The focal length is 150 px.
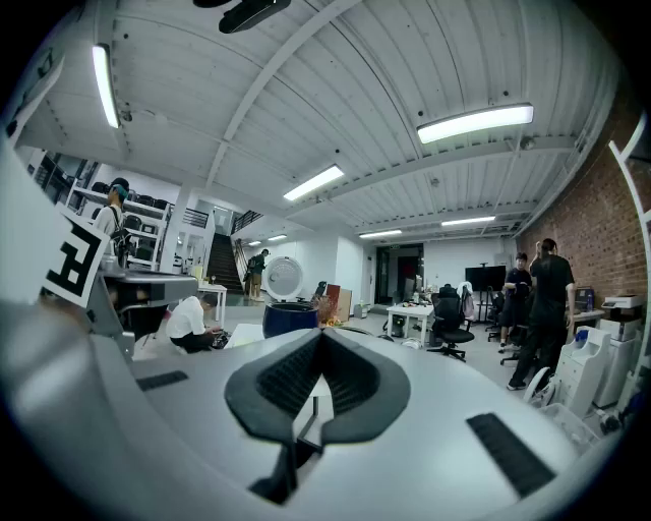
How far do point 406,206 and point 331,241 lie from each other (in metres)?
2.15

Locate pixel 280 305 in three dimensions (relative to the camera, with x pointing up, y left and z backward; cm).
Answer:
(-28.6, 24.7, -81.0)

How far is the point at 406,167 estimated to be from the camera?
1.90 meters

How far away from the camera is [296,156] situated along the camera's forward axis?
204.9 cm

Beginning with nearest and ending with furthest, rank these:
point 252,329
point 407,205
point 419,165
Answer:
point 252,329 < point 419,165 < point 407,205

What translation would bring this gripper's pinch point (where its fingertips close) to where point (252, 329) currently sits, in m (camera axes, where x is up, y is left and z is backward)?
(-0.423, 0.450, -0.760)

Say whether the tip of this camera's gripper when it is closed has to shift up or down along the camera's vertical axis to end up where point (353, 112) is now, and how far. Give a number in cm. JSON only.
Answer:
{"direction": "up", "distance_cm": 159.7}

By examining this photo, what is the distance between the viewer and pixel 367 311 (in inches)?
197.38

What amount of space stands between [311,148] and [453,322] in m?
3.35

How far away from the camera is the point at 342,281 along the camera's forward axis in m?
4.13

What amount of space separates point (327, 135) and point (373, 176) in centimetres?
100.4

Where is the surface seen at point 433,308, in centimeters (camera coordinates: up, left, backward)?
(-86.7, -173.2, -206.0)

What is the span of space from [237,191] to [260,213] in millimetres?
748

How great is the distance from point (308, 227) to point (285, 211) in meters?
0.95

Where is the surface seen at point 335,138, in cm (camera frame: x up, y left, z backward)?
(148.5, -13.4, -169.9)

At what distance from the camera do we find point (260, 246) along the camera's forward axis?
602.6 cm

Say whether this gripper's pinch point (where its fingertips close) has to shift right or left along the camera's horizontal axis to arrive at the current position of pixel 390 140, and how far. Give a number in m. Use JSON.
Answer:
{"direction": "right", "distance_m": 0.839}

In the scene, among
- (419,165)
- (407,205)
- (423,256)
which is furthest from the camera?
(423,256)

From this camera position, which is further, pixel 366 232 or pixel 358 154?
pixel 366 232

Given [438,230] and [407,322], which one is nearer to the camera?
[407,322]

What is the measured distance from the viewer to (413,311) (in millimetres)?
1890

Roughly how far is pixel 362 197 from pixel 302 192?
1376mm

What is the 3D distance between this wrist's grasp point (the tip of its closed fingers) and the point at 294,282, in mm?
860

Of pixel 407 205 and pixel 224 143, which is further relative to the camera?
pixel 407 205

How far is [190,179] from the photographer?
7.535ft

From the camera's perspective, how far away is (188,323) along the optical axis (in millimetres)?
1247

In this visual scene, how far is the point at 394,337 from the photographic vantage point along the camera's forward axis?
2783 millimetres
